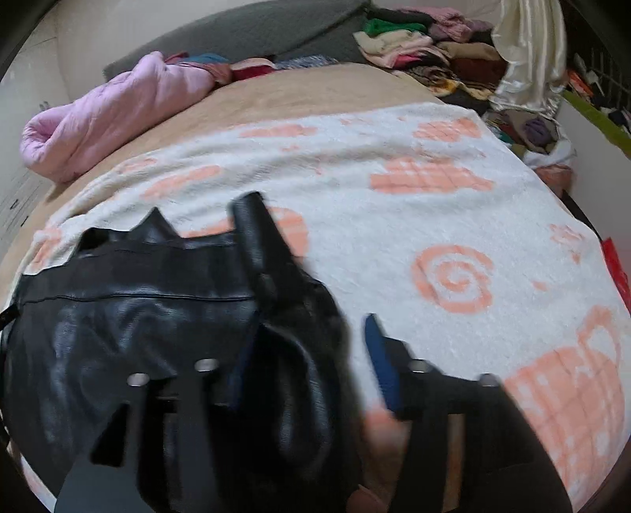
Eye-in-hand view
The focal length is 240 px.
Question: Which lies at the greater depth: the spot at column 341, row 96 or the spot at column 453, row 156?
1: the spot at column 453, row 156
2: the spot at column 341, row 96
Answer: 2: the spot at column 341, row 96

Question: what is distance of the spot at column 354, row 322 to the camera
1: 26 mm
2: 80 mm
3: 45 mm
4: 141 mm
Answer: 4: 141 mm

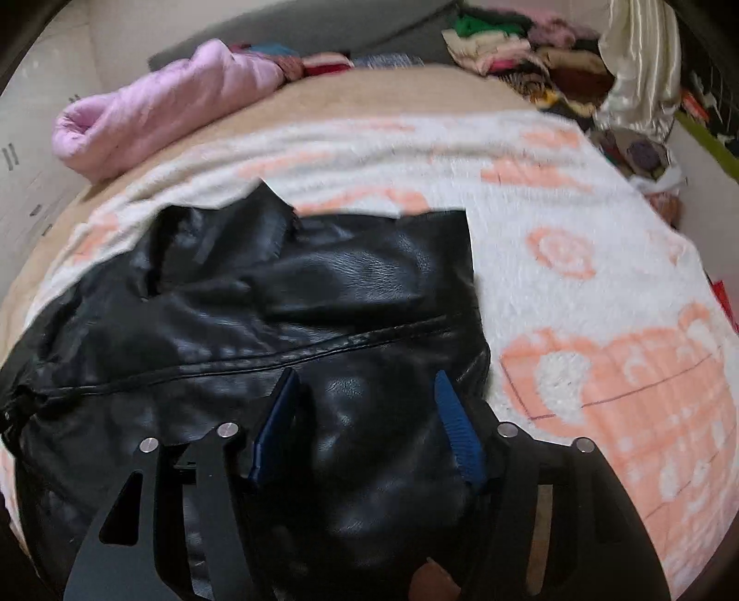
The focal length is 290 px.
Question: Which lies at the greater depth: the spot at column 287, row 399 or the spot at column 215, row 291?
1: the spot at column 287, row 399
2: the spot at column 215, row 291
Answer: 2: the spot at column 215, row 291

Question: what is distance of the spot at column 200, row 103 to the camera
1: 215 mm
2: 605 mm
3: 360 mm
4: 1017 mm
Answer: 2: 605 mm

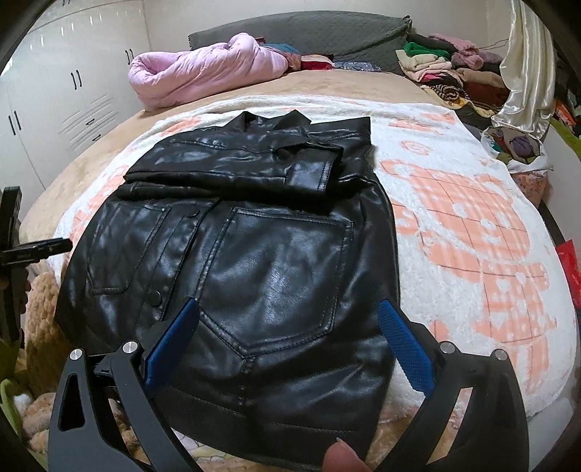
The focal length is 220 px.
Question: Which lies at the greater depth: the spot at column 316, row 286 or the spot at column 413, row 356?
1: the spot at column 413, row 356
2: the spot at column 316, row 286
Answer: 2: the spot at column 316, row 286

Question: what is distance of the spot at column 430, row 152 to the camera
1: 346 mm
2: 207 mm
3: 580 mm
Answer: 1: 346 mm

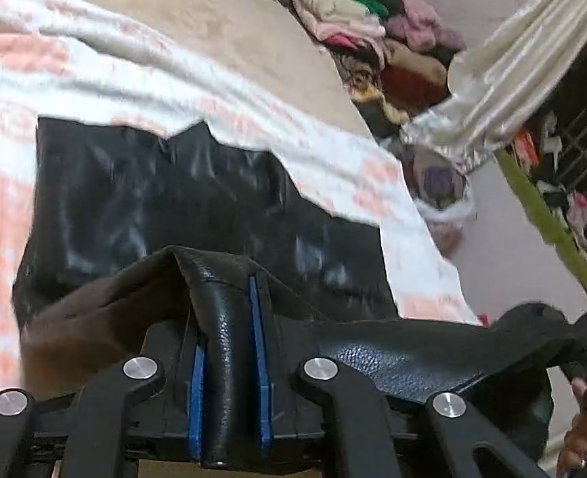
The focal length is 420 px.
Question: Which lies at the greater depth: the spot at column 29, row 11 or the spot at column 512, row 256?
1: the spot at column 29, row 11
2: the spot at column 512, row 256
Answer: 2: the spot at column 512, row 256

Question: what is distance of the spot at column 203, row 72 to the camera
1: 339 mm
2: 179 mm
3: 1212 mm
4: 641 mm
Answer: 4: 641 mm

